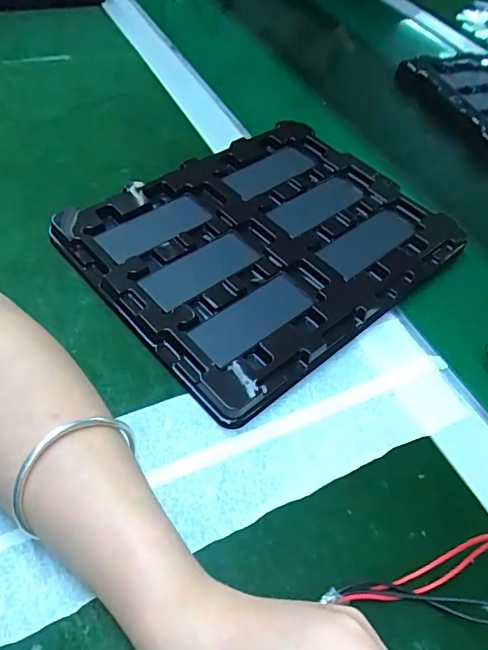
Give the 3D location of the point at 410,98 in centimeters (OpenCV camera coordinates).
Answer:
(20.3, -27.7, 60.1)

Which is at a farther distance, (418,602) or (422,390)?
(422,390)

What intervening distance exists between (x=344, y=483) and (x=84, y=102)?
47.7 centimetres

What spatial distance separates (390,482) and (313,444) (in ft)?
0.167

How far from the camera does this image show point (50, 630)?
23.2cm

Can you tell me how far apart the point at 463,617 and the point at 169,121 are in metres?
0.514

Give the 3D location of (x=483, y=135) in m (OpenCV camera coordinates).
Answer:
(0.271, -0.215, 0.558)

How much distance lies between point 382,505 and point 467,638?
0.073 m

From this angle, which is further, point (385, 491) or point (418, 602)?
point (385, 491)

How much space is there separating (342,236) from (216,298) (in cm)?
12.7

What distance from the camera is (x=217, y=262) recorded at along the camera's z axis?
37.6cm

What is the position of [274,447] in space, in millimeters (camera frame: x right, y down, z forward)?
(19, 76, 304)

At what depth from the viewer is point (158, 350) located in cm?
32.9

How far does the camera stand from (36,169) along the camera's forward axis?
443 mm

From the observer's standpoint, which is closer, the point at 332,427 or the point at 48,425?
the point at 48,425

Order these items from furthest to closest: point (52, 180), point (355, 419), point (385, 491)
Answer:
point (52, 180) > point (355, 419) > point (385, 491)

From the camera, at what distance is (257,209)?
16.50 inches

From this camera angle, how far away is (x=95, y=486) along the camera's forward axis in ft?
0.727

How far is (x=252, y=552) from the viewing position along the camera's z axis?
0.264m

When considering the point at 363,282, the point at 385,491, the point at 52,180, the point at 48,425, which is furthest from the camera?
the point at 52,180

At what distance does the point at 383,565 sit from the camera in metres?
0.268

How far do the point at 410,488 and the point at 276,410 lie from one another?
94 mm

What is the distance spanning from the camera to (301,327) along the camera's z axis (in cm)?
34.6
